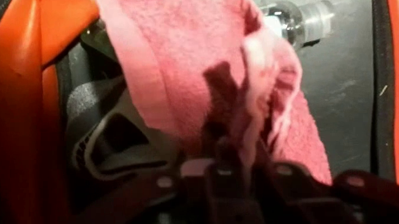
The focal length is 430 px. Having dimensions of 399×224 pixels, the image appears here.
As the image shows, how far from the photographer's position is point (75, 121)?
0.901 feet

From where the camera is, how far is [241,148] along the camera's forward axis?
14.5 centimetres

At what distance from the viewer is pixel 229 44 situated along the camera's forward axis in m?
0.17

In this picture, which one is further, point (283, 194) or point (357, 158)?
point (357, 158)

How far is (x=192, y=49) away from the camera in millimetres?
163

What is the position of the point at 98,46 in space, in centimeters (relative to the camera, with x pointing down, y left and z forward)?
(-4.2, 6.4, 27.0)

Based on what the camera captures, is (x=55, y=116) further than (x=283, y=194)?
Yes

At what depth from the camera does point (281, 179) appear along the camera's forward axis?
0.13 metres

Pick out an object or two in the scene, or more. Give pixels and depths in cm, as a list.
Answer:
- towel (181,44): 16.3 cm

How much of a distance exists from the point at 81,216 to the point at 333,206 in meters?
0.06

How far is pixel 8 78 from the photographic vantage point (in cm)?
23.6

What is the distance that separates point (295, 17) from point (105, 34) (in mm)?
118

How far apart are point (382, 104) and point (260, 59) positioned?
19.5cm

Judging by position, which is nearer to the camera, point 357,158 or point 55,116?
point 55,116

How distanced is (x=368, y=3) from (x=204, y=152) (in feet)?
0.65

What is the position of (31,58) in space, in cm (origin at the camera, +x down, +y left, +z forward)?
(-3.1, 9.7, 24.1)

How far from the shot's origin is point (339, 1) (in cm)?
29.8

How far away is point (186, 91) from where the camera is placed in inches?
6.34
